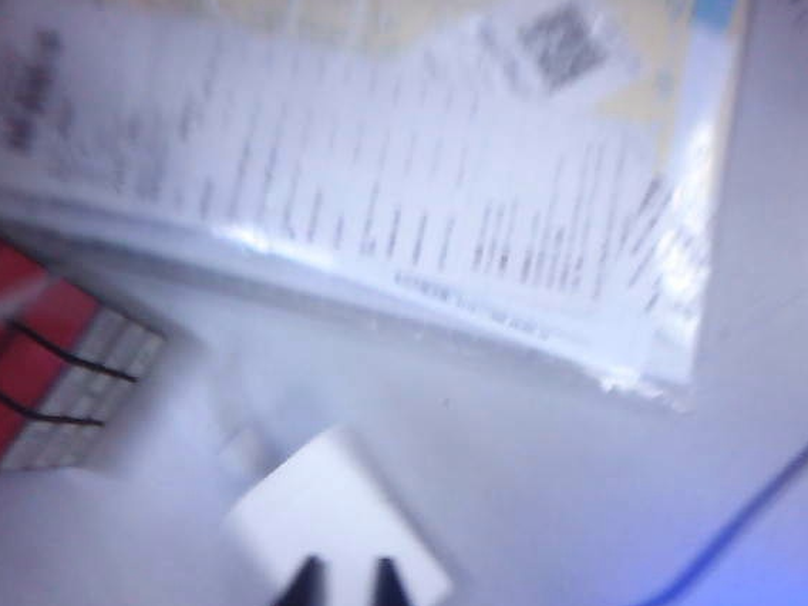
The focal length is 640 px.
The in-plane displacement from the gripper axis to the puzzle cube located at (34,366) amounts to 10.1 cm to the left and 2.7 cm down.
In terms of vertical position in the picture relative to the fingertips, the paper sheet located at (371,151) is further up.
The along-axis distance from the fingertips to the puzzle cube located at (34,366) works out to 9.1 cm.
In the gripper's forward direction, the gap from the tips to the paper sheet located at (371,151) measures 18.6 cm.
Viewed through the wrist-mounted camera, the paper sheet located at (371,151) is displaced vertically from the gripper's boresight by 1.1 cm up.
